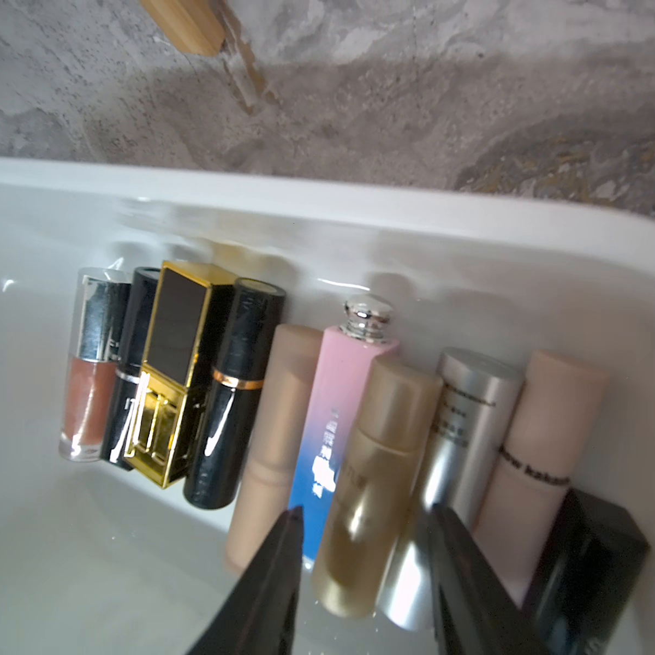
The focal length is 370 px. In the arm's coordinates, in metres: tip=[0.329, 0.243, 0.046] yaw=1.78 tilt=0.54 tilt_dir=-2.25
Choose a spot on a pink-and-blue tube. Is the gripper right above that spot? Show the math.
Pink-and-blue tube: pixel (338, 408)
Going straight down, the gripper lands at: (376, 526)
Gap right in the picture: about -0.015 m
Gap up in the picture: about 0.026 m
Picture right, in the arm's axes = (cos(yaw), sin(yaw)) = (cos(1.78), sin(1.78)) = (-0.208, 0.978)
Picture up, in the arm's axes = (-sin(yaw), cos(yaw)) = (-0.978, -0.208)
Move = gap right * picture right + gap up * picture up = -0.015 * (-0.208, 0.978) + 0.026 * (-0.978, -0.208) = (-0.022, -0.020) m
New position = tip + move = (0.329, 0.243) + (-0.022, -0.020) = (0.307, 0.223) m
Length of the move = sqrt((-0.022)^2 + (-0.020)^2) = 0.030 m
Lined up (within 0.02 m)? 0.030 >= 0.02, so no
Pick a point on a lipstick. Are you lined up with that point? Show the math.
Lipstick: pixel (378, 453)
Going straight down, the gripper lands at: (376, 526)
Gap right in the picture: about 0.001 m
Gap up in the picture: about 0.018 m
Picture right, in the arm's axes = (cos(yaw), sin(yaw)) = (cos(1.78), sin(1.78)) = (-0.208, 0.978)
Picture up, in the arm's axes = (-sin(yaw), cos(yaw)) = (-0.978, -0.208)
Move = gap right * picture right + gap up * picture up = 0.001 * (-0.208, 0.978) + 0.018 * (-0.978, -0.208) = (-0.018, -0.003) m
New position = tip + move = (0.329, 0.243) + (-0.018, -0.003) = (0.311, 0.240) m
Length of the move = sqrt((-0.018)^2 + (-0.003)^2) = 0.018 m
Lined up (within 0.02 m)? 0.018 < 0.02, so yes
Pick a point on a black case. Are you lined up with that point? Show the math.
Black case: pixel (587, 566)
Going straight down, the gripper lands at: (376, 526)
Gap right in the picture: about 0.052 m
Gap up in the picture: about -0.005 m
Picture right, in the arm's axes = (cos(yaw), sin(yaw)) = (cos(1.78), sin(1.78)) = (-0.208, 0.978)
Picture up, in the arm's axes = (-sin(yaw), cos(yaw)) = (-0.978, -0.208)
Move = gap right * picture right + gap up * picture up = 0.052 * (-0.208, 0.978) + (-0.005) * (-0.978, -0.208) = (-0.006, 0.052) m
New position = tip + move = (0.329, 0.243) + (-0.006, 0.052) = (0.323, 0.295) m
Length of the move = sqrt((-0.006)^2 + 0.052^2) = 0.052 m
Lined up (within 0.02 m)? 0.052 >= 0.02, so no
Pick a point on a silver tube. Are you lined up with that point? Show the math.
Silver tube: pixel (468, 420)
Going straight down, the gripper lands at: (376, 526)
Gap right in the picture: about 0.023 m
Gap up in the picture: about 0.027 m
Picture right, in the arm's axes = (cos(yaw), sin(yaw)) = (cos(1.78), sin(1.78)) = (-0.208, 0.978)
Picture up, in the arm's axes = (-sin(yaw), cos(yaw)) = (-0.978, -0.208)
Move = gap right * picture right + gap up * picture up = 0.023 * (-0.208, 0.978) + 0.027 * (-0.978, -0.208) = (-0.031, 0.017) m
New position = tip + move = (0.329, 0.243) + (-0.031, 0.017) = (0.298, 0.260) m
Length of the move = sqrt((-0.031)^2 + 0.017^2) = 0.035 m
Lined up (within 0.02 m)? 0.035 >= 0.02, so no
